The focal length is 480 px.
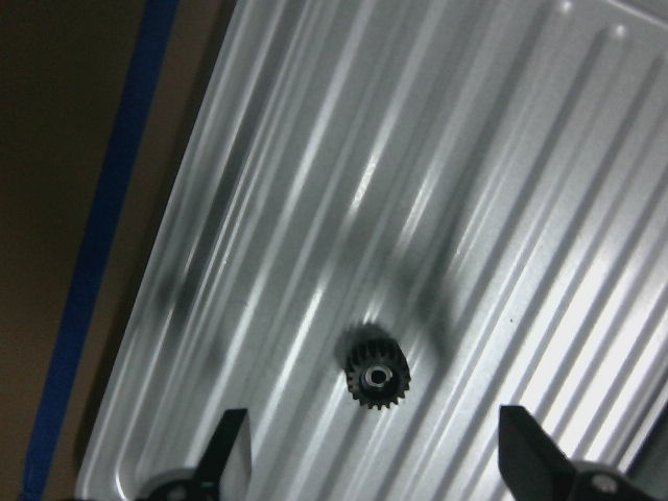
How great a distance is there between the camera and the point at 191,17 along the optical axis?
0.152 metres

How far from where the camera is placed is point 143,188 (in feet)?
0.531

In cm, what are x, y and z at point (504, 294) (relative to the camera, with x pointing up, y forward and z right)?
(-1.5, 16.7, 5.8)

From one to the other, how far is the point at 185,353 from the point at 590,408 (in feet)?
0.480

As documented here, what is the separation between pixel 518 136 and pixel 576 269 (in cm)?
5.0

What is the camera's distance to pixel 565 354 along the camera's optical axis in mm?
171

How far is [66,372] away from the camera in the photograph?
17.5 cm

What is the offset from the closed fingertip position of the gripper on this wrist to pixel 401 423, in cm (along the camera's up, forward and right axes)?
(-0.4, 1.5, 1.2)

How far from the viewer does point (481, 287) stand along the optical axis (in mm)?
166

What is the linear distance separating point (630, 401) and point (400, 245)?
103 mm

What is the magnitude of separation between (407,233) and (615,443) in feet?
0.365

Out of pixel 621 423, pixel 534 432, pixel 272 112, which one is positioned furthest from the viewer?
pixel 621 423

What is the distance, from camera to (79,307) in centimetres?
17.0

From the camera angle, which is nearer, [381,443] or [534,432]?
[534,432]

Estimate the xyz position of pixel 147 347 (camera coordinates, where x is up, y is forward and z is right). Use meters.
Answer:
(-0.033, 0.168, -0.065)

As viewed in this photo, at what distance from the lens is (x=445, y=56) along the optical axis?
152 millimetres

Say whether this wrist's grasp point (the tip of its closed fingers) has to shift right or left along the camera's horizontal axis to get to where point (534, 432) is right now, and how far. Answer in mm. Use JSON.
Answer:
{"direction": "right", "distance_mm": 41}

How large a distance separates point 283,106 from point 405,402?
0.362ft

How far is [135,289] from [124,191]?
0.034 meters

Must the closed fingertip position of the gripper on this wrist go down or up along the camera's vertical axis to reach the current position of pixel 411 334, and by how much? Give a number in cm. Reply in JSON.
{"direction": "up", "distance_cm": 2.9}

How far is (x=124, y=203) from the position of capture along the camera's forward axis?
163 mm

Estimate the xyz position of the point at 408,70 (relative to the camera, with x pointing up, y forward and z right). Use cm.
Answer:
(5.7, 15.3, 2.3)

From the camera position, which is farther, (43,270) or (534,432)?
(43,270)

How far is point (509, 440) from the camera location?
144mm

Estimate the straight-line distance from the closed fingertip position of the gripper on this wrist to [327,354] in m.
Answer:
0.028

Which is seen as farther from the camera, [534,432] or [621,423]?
[621,423]

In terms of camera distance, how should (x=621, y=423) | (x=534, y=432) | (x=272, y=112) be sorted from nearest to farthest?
(x=534, y=432) < (x=272, y=112) < (x=621, y=423)
